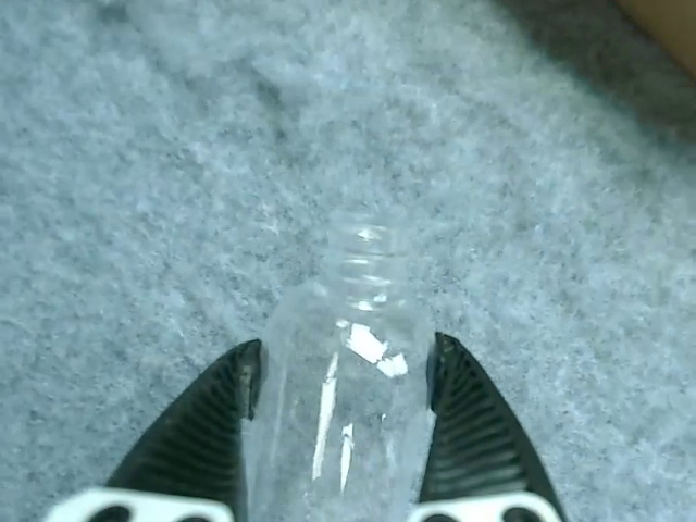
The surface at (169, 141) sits 0.14 metres from the camera.
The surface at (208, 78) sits 0.14 metres from the camera.
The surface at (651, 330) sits 0.16 metres from the camera.
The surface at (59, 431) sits 0.15 metres from the camera.
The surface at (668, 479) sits 0.17 metres from the camera.
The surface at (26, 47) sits 0.14 metres from the camera.
